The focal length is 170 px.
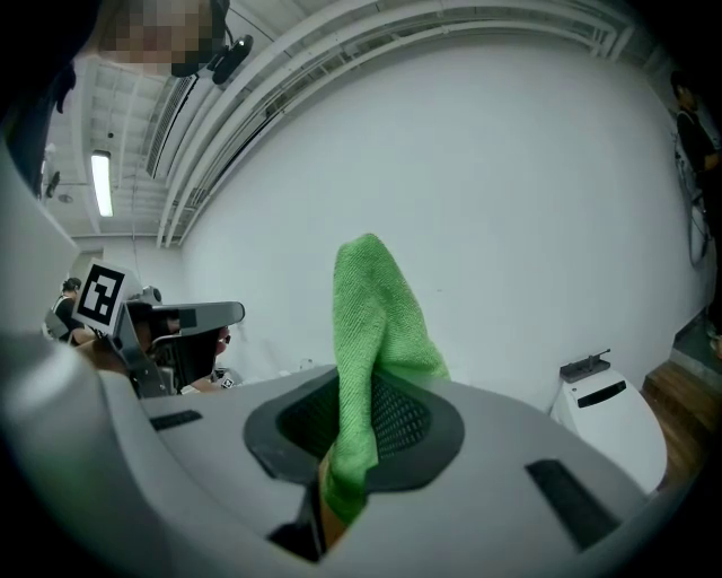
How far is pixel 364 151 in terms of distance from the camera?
78.1 centimetres

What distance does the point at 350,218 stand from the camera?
85.2 centimetres

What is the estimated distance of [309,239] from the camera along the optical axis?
974 millimetres

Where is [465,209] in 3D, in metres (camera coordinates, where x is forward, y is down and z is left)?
(0.622, -0.318, -0.439)

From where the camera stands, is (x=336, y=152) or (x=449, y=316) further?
(x=336, y=152)

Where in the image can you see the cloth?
(372, 339)

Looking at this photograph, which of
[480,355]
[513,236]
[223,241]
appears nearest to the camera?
[513,236]

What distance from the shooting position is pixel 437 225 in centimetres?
68.0

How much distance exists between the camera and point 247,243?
125.2 centimetres

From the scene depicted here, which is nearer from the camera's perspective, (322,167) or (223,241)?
(322,167)

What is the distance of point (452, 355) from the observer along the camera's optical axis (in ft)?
2.26

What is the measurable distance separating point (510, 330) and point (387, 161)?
3.176 ft

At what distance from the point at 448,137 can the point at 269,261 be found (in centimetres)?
132.4

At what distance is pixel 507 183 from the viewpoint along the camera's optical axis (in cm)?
52.7

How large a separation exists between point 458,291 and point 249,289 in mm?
1484

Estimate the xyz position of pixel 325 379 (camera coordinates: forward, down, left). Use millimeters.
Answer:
(86, 53, 20)

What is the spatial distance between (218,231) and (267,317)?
1.23 meters

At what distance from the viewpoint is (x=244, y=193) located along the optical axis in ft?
4.10
